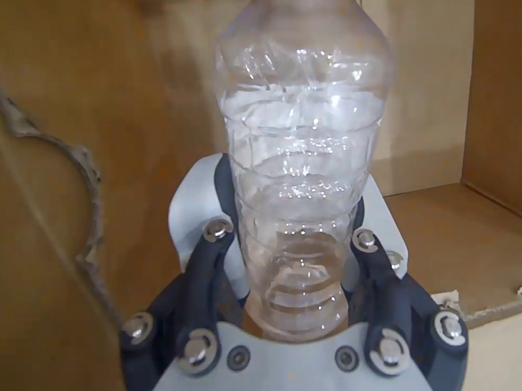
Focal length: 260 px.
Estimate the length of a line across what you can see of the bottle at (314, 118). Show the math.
Real span ≈ 5.3 cm
Edges: (224, 118), (380, 118)
Apparent span = 380 - 224 = 156 px
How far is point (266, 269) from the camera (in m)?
0.10
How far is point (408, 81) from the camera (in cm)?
25.4
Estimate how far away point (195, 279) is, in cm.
7.4
